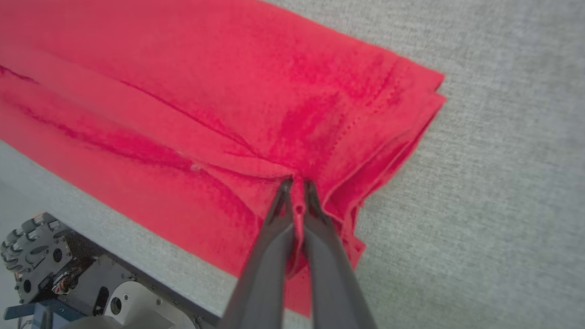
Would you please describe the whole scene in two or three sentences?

A folded red cloth lies across a plain, light grey textured surface, and the dark tips of a gripper are pinching part of it near the bottom centre. In the lower left corner, some black and grey mechanical parts with round details are visible.

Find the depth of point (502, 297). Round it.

9 cm

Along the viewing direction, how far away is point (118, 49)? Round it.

14 cm

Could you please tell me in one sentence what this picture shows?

A dark two-fingered gripper is pinching a piece of red fabric that lies folded on a light grey surface.

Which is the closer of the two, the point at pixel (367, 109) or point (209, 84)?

the point at pixel (367, 109)

